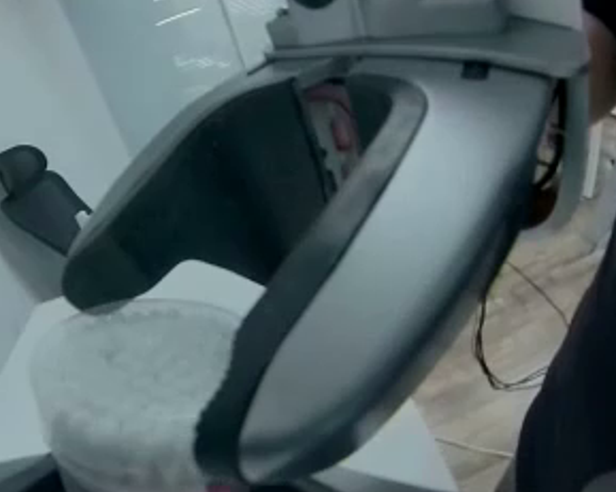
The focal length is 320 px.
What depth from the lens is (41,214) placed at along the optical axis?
86.9 cm

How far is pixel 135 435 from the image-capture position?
3.3cm

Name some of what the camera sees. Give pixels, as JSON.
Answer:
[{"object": "cotton swab container", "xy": [131, 392]}]

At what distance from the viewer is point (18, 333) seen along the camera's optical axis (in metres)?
0.689

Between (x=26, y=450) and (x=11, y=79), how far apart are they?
181.9cm

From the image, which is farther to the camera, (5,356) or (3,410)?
(5,356)

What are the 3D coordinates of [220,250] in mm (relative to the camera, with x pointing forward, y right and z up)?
(126, -34, -1)

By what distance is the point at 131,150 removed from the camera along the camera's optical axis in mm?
2235

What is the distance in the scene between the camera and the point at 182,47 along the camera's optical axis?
2121 mm

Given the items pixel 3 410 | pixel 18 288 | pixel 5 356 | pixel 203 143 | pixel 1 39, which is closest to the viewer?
pixel 203 143

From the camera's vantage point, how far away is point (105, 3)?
1.746 meters

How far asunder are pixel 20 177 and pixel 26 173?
53mm

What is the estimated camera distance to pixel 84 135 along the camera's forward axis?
6.591 feet

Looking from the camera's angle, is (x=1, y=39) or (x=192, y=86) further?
(x=192, y=86)

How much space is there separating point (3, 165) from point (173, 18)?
185.6 centimetres

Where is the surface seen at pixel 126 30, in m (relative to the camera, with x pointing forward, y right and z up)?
(1.894, -1.106, 1.616)

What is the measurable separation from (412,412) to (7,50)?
2.229 meters

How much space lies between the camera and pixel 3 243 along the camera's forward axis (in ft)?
2.456
